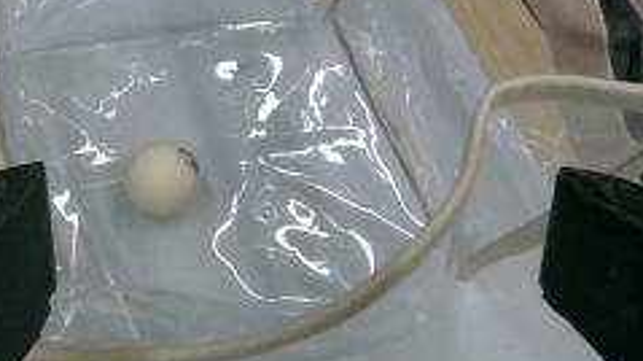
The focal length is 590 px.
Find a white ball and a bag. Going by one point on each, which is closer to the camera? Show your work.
White ball: pixel (160, 184), depth ≈ 32.2 cm
Bag: pixel (361, 14), depth ≈ 42.9 cm
Depths: 32.2 < 42.9
Closer: white ball
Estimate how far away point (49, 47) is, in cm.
36.8
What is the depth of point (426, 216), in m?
0.359
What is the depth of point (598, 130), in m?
0.204
